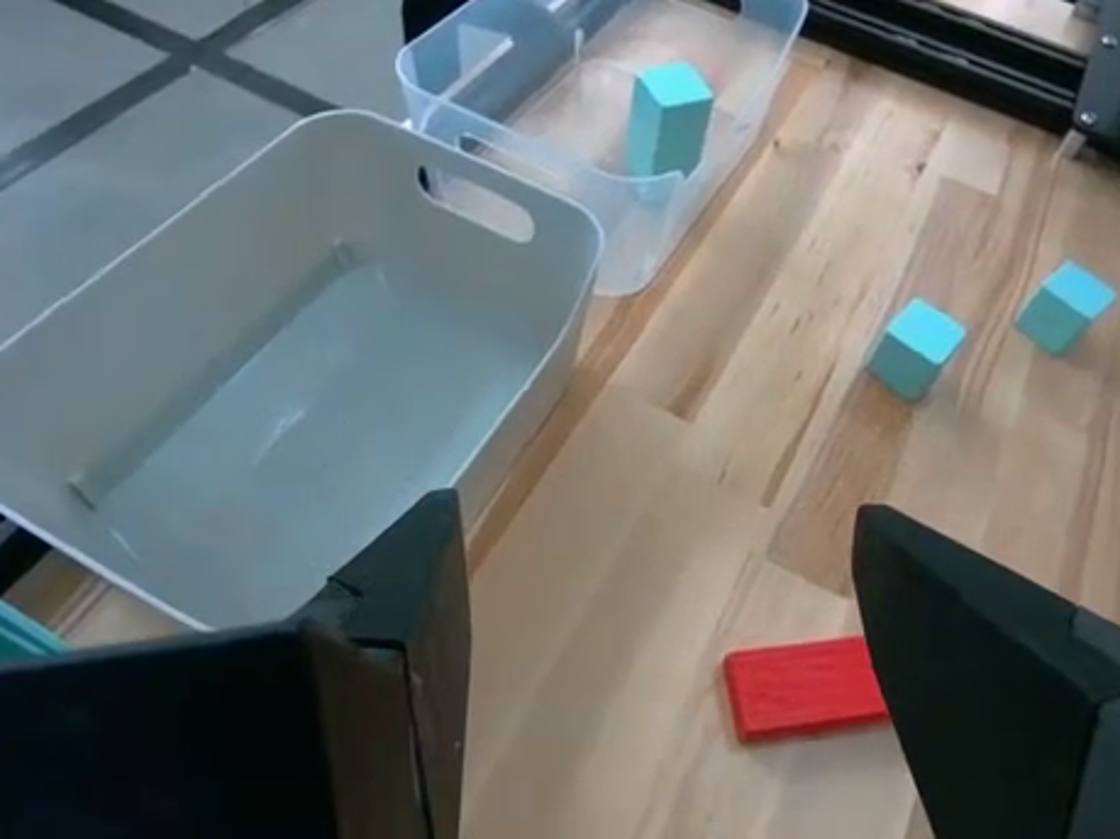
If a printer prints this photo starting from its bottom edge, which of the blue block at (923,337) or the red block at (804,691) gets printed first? the red block
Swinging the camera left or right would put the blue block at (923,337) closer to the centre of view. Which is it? right
